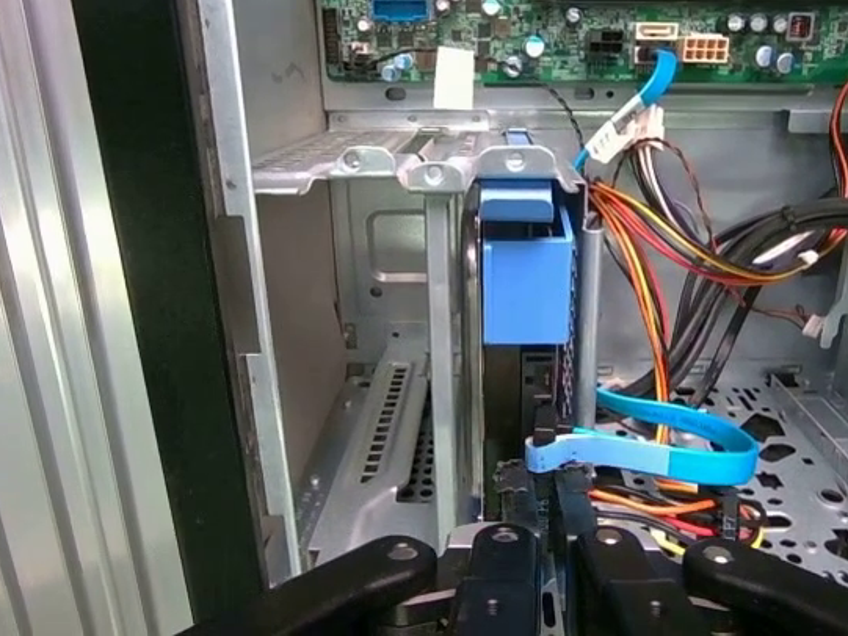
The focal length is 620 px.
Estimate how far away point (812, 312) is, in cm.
31.7
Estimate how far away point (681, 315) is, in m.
0.259
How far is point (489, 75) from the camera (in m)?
0.269
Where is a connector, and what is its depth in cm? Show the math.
Location: (704, 47)
Edges: (681, 49), (729, 49)
Apparent size = 729 − 681 = 48 px
Real size ≈ 2.0 cm
Depth = focal length × real size / apparent size = 620 × 2.0 / 48 = 25.8 cm
